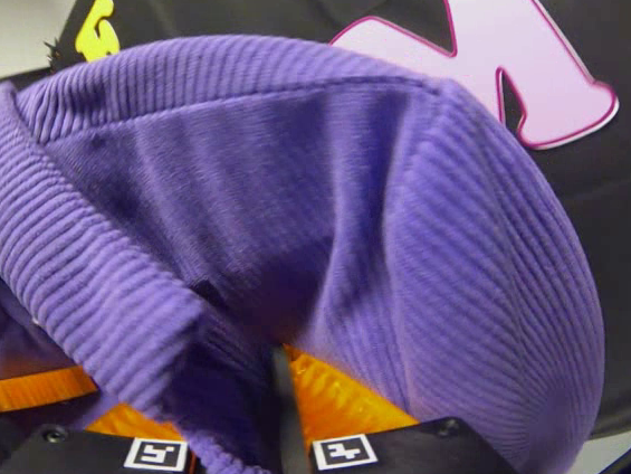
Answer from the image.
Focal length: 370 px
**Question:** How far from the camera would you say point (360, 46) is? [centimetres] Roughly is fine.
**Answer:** 43 cm

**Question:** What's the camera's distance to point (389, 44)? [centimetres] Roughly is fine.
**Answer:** 41 cm

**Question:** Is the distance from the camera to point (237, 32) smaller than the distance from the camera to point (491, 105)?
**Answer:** no

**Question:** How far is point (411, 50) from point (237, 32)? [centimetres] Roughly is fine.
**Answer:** 31 cm

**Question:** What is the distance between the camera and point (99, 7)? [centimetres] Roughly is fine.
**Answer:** 63 cm

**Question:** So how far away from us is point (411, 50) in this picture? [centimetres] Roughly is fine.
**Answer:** 40 cm

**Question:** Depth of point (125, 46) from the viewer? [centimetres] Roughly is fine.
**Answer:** 65 cm

